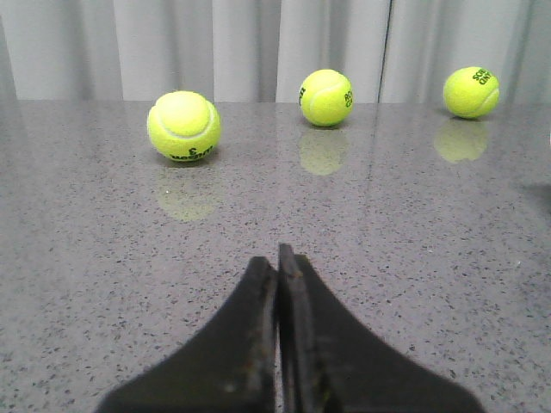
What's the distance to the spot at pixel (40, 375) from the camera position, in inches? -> Roughly 7.5in from the viewpoint.
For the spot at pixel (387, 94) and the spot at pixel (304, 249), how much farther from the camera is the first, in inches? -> 14.6in more distance.
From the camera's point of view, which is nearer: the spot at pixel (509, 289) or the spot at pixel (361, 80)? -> That's the spot at pixel (509, 289).
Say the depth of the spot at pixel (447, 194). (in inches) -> Depth: 14.1in.
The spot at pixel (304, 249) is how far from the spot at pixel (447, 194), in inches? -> Somewhere around 5.9in.
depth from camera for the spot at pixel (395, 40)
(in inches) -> Its depth is about 24.2in.
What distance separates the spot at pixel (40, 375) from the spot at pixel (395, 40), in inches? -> My estimate is 23.2in.
